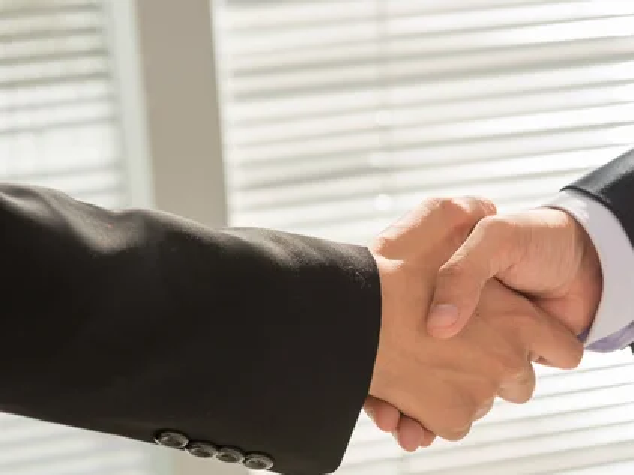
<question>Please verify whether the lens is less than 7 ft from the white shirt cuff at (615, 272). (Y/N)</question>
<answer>Y</answer>
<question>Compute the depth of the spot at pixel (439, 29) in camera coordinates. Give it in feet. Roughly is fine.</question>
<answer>4 ft.</answer>
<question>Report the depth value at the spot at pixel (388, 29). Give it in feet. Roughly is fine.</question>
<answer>Approximately 4 ft.</answer>
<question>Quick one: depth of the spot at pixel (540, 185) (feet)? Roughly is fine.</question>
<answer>Roughly 4 ft from the viewpoint.</answer>
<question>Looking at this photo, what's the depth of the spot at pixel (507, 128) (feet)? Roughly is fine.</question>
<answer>4 ft from the camera.</answer>
